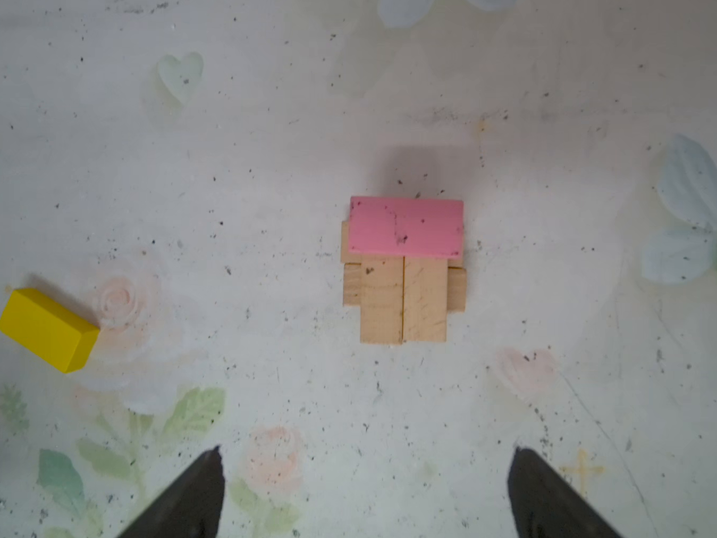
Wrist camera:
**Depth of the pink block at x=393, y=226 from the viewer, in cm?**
About 18.9 cm.

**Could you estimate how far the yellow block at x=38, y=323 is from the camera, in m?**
Around 0.245 m.

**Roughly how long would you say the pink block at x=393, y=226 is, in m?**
I'd guess 0.060 m.

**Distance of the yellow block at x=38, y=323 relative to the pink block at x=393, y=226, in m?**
~0.252 m

